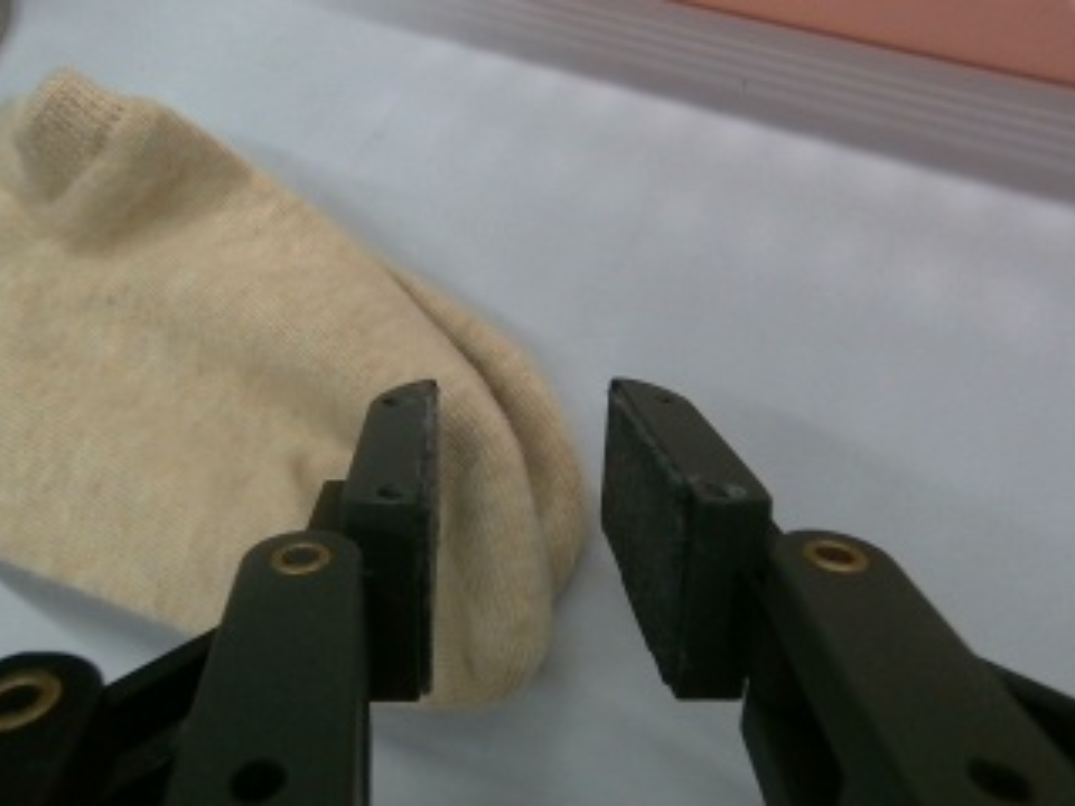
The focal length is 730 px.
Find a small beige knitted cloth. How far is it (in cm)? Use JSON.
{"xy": [99, 367], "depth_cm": 14.3}
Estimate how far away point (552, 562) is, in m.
0.106
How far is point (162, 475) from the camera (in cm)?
12.8
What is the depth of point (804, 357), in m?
0.131
